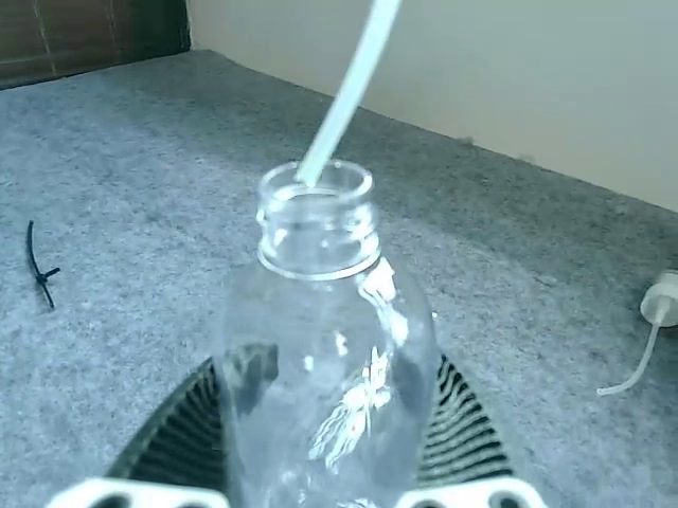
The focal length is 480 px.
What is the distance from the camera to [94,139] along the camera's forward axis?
458mm

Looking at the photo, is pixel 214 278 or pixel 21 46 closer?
pixel 214 278

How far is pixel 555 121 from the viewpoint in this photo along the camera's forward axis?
0.442 meters

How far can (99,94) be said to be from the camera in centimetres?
55.4

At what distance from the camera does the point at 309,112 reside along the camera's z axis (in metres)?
0.545

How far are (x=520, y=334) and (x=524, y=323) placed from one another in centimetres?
1.1

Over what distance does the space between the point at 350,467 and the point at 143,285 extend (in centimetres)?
23.9

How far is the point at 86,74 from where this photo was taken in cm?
60.6

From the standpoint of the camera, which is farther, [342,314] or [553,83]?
[553,83]

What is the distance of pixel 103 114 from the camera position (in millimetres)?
507

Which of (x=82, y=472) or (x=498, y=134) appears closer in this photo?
(x=82, y=472)

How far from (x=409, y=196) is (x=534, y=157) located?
0.154 metres

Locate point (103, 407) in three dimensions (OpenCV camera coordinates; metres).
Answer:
(-0.118, 0.073, 0.227)

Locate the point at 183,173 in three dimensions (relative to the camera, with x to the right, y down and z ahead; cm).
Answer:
(-14.5, -7.0, 41.2)

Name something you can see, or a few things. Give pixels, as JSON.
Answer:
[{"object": "clear bottle", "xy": [323, 319]}]

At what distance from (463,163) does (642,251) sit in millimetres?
172

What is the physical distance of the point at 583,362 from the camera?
0.266m

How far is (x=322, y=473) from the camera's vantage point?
0.096 m
